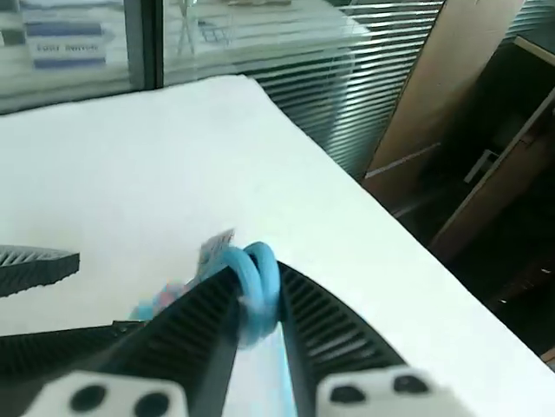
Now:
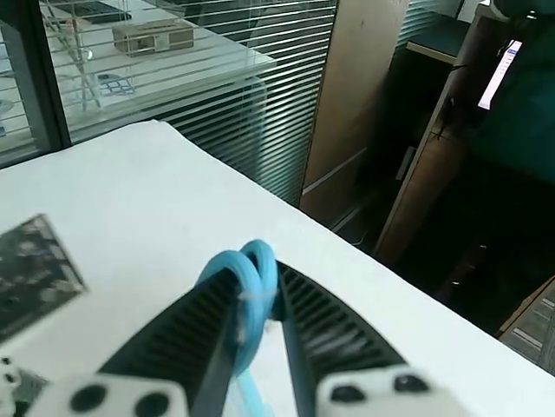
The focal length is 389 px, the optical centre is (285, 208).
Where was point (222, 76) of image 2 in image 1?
[315, 41]
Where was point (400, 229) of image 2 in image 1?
[458, 234]
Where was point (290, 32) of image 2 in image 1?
[394, 6]
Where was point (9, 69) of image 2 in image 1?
[120, 1]
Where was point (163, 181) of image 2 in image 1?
[241, 138]
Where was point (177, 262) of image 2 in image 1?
[243, 220]
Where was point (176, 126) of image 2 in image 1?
[263, 85]
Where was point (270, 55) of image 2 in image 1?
[367, 27]
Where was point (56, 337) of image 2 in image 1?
[127, 265]
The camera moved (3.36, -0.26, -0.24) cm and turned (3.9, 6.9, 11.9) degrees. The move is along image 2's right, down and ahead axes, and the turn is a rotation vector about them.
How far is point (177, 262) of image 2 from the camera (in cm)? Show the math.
In image 1: (243, 220)
Lens distortion: small
Without the rotation = (243, 220) rotated by (-3.9, -6.9, -11.9) degrees = (201, 261)
Disparity in x = 201 − 177 = 24 px
Pixels from centre = 201 − 285 = -84 px
Depth = (focal length × move right − pixels from centre × move ahead) / disparity = (389 × 3.36 − (-84) × (-0.24)) / 24 = (1307.04 − 20.16) / 24 = 1286.88 / 24 = 53.6 cm
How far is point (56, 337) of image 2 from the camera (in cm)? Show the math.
In image 1: (127, 265)
Lens distortion: small
Without the rotation = (127, 265) rotated by (-3.9, -6.9, -11.9) degrees = (86, 335)
Disparity in x = 86 − 56 = 30 px
Pixels from centre = 86 − 285 = -199 px
Depth = (focal length × move right − pixels from centre × move ahead) / disparity = (389 × 3.36 − (-199) × (-0.24)) / 30 = (1307.04 − 47.76) / 30 = 1259.28 / 30 = 42.0 cm
